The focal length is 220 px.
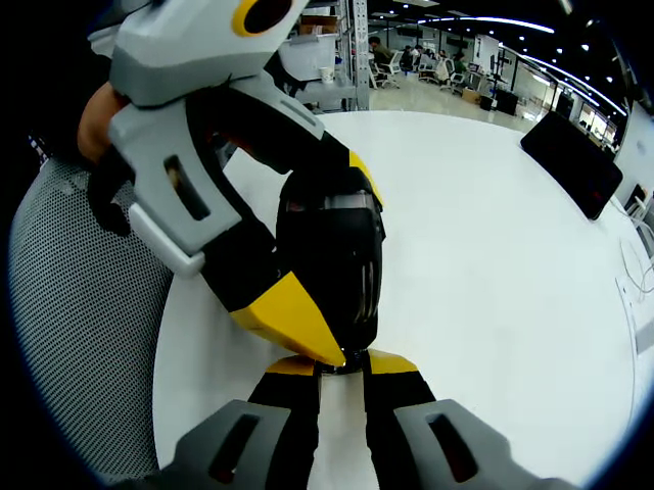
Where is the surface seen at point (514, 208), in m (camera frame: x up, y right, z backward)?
(0.049, 0.208, -0.185)

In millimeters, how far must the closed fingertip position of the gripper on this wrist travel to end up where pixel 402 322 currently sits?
43

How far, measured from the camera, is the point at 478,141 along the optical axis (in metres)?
0.288

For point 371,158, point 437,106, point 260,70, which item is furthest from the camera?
point 437,106

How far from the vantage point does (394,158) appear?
248 mm

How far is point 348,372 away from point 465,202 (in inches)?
7.61

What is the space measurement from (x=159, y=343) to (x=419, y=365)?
203 mm

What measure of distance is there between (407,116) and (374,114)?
0.211 ft

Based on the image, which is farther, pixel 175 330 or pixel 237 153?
pixel 237 153

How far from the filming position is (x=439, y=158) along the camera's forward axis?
0.246 meters

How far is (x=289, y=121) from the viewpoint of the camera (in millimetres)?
100

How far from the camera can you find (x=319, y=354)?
0.243 ft

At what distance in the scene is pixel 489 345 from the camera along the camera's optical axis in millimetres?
111

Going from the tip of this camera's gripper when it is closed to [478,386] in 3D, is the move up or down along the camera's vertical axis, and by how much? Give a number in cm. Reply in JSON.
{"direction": "down", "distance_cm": 2.6}

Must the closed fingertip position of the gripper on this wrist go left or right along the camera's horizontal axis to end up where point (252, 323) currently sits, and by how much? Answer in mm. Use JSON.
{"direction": "left", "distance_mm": 31}

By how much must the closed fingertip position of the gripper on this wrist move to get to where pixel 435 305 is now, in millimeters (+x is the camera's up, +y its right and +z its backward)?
(24, 65, -9)

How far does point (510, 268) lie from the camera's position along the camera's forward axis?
5.63 inches

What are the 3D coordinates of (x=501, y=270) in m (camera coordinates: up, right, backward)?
(-0.016, 0.140, -0.144)

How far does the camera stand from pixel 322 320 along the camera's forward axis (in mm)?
75

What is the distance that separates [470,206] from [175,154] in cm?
23.6

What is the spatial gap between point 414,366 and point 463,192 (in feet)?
0.656

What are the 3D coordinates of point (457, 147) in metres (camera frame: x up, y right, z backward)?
(0.159, 0.188, -0.269)

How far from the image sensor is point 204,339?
132mm

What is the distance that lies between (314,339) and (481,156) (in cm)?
34.3

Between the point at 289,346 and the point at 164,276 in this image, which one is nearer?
the point at 289,346

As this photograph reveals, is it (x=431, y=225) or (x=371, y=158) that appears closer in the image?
(x=431, y=225)

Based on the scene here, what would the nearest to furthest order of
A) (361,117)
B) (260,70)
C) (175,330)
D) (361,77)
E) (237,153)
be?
1. (260,70)
2. (175,330)
3. (237,153)
4. (361,117)
5. (361,77)
